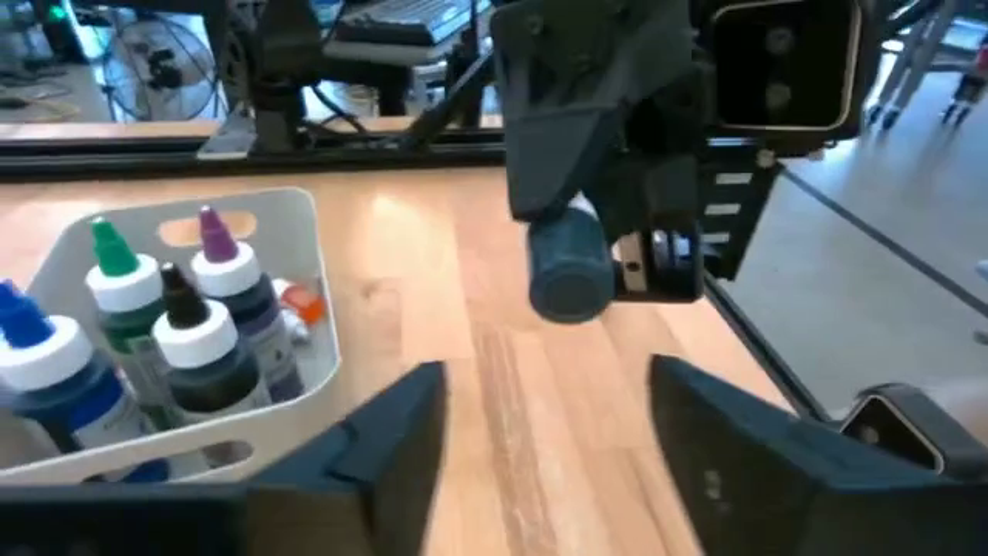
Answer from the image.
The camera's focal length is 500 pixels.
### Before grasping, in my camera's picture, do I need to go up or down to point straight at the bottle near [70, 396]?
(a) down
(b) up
(a) down

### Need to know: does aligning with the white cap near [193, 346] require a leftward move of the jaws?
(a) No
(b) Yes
(b) Yes

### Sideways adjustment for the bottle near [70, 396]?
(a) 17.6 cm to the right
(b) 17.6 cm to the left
(b) 17.6 cm to the left

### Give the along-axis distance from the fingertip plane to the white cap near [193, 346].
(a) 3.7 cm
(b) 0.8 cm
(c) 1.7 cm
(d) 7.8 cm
(d) 7.8 cm

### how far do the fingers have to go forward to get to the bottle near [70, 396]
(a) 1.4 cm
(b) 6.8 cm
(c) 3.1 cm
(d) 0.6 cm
(b) 6.8 cm

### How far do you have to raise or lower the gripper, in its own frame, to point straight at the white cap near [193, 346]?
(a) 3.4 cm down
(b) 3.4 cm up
(a) 3.4 cm down

